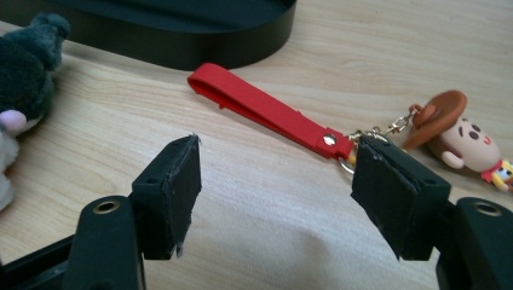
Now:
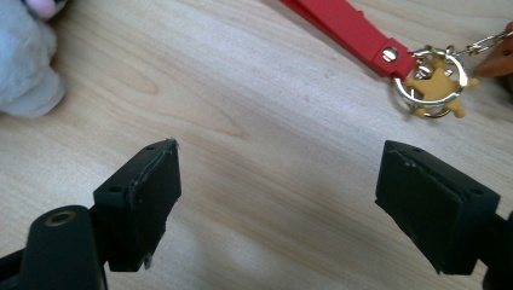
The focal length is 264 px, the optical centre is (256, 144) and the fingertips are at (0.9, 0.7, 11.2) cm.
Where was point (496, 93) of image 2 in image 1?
[428, 162]
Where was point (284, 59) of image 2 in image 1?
[240, 153]
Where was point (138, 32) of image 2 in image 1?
[103, 141]
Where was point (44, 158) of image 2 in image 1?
out of view
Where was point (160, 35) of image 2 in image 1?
[124, 143]
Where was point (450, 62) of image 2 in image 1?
[380, 140]
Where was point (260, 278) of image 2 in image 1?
out of view
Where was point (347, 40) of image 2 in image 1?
[292, 132]
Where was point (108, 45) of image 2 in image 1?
[71, 154]
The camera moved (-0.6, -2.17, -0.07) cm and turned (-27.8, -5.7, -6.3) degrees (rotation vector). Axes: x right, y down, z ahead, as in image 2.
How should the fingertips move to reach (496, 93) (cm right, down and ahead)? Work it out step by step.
In image 1: (428, 162)
Lens distortion: small
With the camera's turn undone = (428, 162) rotated by (27.8, 5.7, 6.3) degrees = (488, 48)
Shift in y = 48 - 93 = -45 px
Pixels from centre = 48 - 144 = -96 px
Depth = (focal length * move down - pixels from centre * move ahead) / shift = (264 * (-2.17) - (-96) * (-0.07)) / (-45) = (-572.88 - 6.72) / (-45) = -579.6 / (-45) = 12.9 cm
Right of the camera: about 11.9 cm
Down from the camera: about -2.5 cm
From the fingertips = (right, down, depth) - fingertips = (11.9, -2.5, 12.9) - (0.9, 0.7, 11.2) = (11.0, -3.2, 1.7) cm
Would closing now pinch that exact spot? no
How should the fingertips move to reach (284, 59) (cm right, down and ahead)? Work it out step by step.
In image 1: (240, 153)
Lens distortion: small
With the camera's turn undone = (240, 153) rotated by (27.8, 5.7, 6.3) degrees = (273, 16)
Shift in y = 16 - 59 = -43 px
Pixels from centre = 16 - 144 = -128 px
Depth = (focal length * move down - pixels from centre * move ahead) / shift = (264 * (-2.17) - (-128) * (-0.07)) / (-43) = (-572.88 - 8.96) / (-43) = -581.84 / (-43) = 13.5 cm
Right of the camera = (x - centre x) * depth / focal length = (284 - 256) * 13.5 / 264 = 1.4 cm
Down from the camera = (y - centre y) * depth / focal length = (59 - 144) * 13.5 / 264 = -4.3 cm
From the fingertips = (right, down, depth) - fingertips = (1.4, -4.3, 13.5) - (0.9, 0.7, 11.2) = (0.5, -5.0, 2.3) cm
Would closing now pinch that exact spot? no
